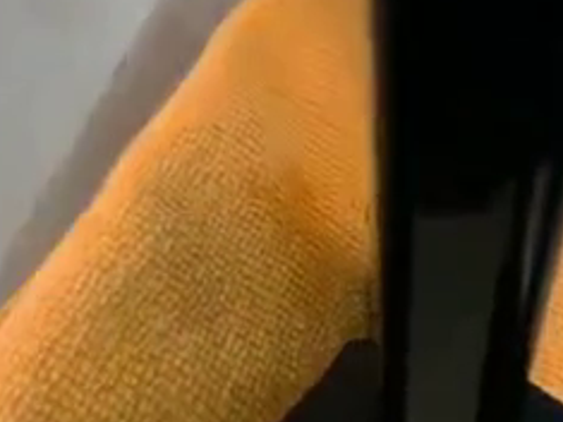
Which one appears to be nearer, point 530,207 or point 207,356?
point 530,207

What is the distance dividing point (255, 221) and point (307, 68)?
41 mm

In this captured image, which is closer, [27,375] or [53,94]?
[27,375]

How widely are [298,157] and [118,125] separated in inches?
2.07

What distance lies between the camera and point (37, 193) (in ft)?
0.563

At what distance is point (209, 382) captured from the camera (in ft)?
0.418

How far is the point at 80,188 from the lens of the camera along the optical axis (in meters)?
0.174

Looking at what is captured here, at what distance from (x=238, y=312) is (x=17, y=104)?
84 mm

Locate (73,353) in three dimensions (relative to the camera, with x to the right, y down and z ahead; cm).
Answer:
(-3.2, 2.2, 12.4)

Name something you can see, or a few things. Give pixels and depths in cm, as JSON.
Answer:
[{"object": "cloth", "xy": [224, 267], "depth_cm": 13.8}]

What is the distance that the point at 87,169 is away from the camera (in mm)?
178

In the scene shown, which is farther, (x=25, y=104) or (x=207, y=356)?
(x=25, y=104)

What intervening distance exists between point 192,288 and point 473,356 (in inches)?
3.14

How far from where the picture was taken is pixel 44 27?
200 mm

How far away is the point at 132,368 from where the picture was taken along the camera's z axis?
0.125 m

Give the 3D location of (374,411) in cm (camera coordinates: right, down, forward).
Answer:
(1.0, 2.1, 8.0)

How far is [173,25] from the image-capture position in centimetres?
20.8

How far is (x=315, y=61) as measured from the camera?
0.168 metres
